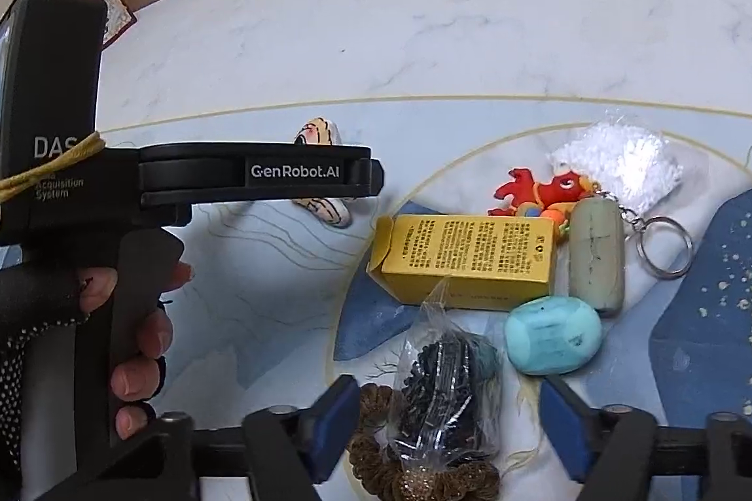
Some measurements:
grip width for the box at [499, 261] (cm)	4.0
